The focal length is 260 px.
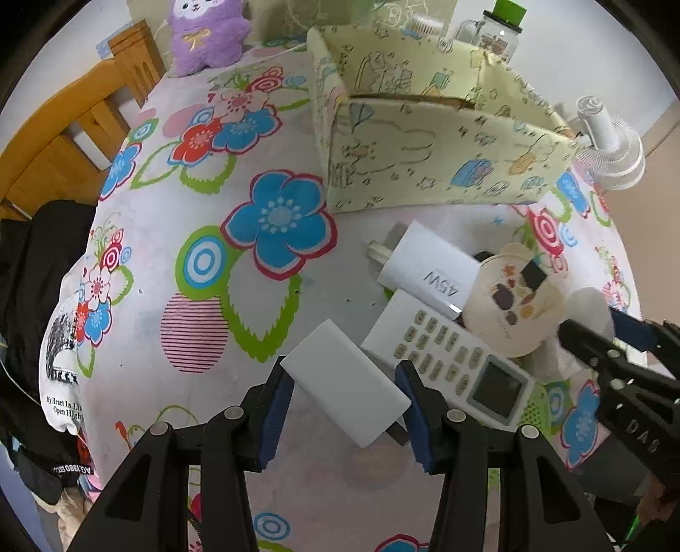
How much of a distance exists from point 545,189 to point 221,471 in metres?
0.28

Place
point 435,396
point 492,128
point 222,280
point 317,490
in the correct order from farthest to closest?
point 222,280 → point 317,490 → point 492,128 → point 435,396

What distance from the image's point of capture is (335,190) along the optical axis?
0.16 meters

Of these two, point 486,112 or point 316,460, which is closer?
point 316,460

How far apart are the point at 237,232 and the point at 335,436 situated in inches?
6.23

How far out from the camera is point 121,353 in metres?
0.15

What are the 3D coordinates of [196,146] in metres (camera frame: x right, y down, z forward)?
(-0.148, -0.152, 0.202)

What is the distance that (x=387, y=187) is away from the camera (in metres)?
0.16

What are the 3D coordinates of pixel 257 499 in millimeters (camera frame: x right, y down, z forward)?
(-59, 140, 132)

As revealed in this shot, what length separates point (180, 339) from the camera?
157mm

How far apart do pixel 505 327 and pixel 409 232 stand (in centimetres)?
9.3

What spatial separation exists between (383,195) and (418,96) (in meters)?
0.17

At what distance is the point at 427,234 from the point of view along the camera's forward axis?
161 millimetres

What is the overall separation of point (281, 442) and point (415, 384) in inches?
4.15

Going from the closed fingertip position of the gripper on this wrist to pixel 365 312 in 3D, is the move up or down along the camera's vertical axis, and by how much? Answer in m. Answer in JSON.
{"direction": "up", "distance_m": 0.024}

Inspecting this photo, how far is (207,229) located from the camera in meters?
0.18

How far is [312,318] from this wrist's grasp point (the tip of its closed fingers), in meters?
0.05

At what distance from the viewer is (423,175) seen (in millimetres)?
149

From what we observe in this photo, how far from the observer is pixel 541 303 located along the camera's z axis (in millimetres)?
145

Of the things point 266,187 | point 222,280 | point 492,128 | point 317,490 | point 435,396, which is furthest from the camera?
point 266,187

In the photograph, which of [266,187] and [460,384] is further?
[266,187]

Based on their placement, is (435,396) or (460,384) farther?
(460,384)

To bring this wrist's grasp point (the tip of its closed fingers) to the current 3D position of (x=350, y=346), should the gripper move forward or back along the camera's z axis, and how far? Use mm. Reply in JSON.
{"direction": "back", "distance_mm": 39}

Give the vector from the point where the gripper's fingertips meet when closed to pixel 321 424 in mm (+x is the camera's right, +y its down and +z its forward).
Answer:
(-13, 46, 20)

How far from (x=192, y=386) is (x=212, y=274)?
81 mm

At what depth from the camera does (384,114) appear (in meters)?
0.10

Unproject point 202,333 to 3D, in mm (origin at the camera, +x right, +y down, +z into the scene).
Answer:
(-97, 25, 160)
